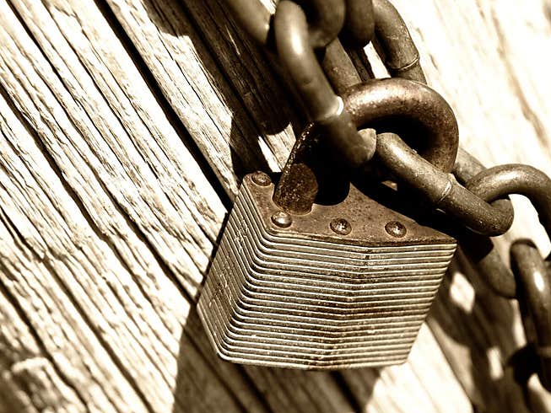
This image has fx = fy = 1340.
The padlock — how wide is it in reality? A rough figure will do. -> 44 millimeters.
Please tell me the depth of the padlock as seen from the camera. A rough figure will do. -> 253 millimeters.
